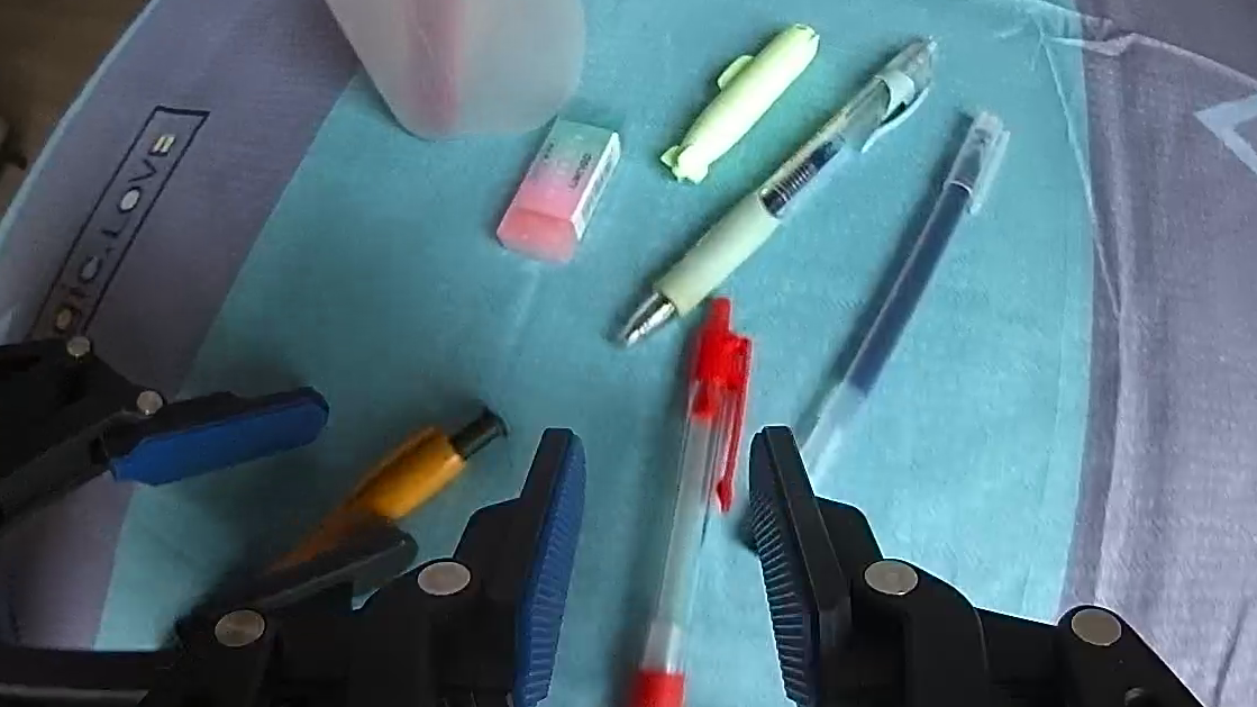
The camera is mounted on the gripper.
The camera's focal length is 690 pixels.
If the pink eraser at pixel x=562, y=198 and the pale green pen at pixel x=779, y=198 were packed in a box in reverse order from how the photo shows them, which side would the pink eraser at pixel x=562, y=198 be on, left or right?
right

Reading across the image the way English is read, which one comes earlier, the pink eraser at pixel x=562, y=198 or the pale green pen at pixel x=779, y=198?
the pink eraser

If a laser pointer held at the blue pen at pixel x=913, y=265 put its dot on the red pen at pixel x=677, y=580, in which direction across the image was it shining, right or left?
left

